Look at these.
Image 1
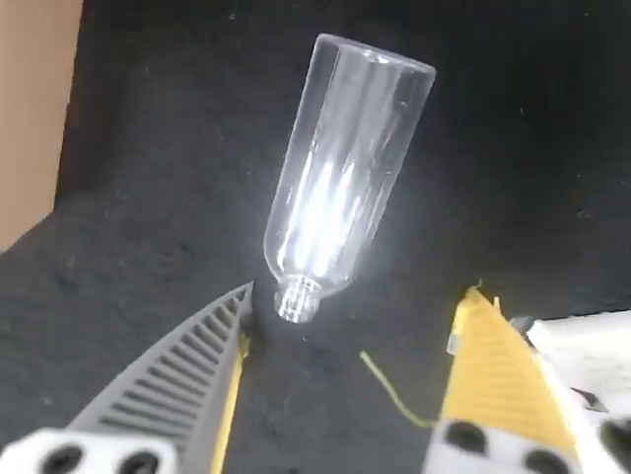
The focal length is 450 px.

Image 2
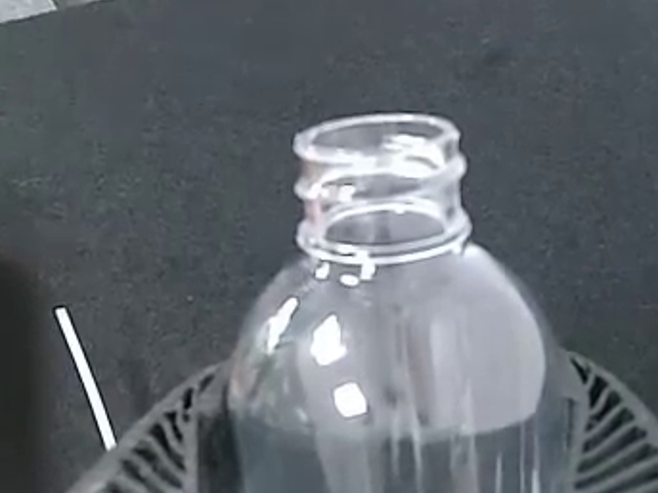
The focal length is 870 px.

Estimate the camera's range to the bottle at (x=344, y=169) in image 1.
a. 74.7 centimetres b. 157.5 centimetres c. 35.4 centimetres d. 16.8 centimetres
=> d
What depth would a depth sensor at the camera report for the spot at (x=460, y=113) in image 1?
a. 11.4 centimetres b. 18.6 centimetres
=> b
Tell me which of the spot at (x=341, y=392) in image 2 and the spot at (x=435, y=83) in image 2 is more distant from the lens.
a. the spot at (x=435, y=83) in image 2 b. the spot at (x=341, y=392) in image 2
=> a
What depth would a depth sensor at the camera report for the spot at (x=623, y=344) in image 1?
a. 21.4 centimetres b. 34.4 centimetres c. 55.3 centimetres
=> a
